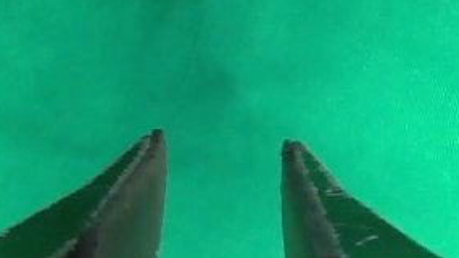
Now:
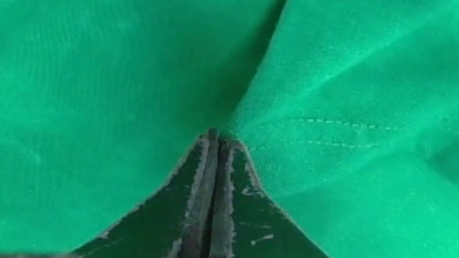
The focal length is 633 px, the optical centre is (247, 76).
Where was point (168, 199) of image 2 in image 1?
on the gripper
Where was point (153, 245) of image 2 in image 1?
on the gripper
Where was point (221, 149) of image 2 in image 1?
on the gripper
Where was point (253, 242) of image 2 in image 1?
on the gripper
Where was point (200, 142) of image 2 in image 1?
on the gripper
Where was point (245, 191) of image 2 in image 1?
on the gripper
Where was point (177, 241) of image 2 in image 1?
on the gripper
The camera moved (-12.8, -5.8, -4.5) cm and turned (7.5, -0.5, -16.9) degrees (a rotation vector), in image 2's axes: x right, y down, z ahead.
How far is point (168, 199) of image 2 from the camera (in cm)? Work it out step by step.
Same point in image 1: it moves with the camera, so can't triangulate
Estimated depth ≈ 10.2 cm
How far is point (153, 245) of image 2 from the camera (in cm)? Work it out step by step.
Same point in image 1: it moves with the camera, so can't triangulate
Estimated depth ≈ 8.3 cm
